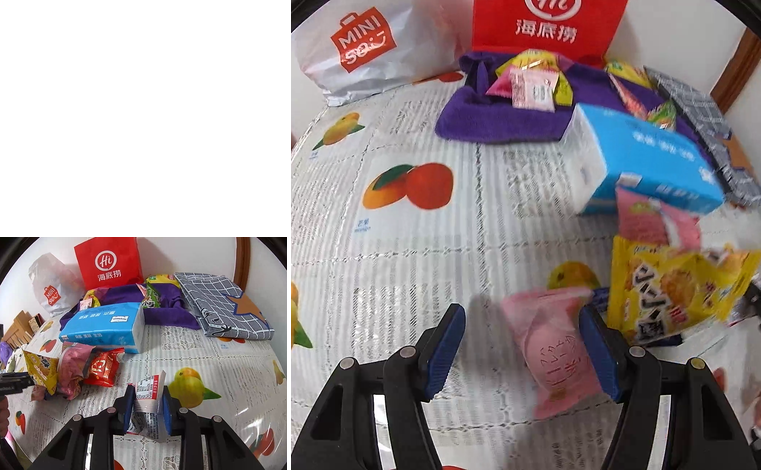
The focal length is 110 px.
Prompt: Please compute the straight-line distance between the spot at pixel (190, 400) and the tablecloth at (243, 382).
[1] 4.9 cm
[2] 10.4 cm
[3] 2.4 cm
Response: 2

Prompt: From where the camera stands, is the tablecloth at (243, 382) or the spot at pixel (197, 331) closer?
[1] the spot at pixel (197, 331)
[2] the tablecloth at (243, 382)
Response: 2

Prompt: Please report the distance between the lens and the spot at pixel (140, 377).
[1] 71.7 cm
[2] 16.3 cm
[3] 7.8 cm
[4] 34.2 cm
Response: 2

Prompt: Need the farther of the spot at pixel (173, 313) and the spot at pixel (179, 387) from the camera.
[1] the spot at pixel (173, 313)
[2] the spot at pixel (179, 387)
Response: 1

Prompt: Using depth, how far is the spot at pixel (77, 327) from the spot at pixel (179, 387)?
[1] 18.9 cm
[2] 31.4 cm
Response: 1

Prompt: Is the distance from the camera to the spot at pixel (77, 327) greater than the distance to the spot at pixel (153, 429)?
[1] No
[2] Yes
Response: 2

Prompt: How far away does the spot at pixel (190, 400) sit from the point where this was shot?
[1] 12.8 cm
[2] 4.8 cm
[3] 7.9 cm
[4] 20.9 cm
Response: 1

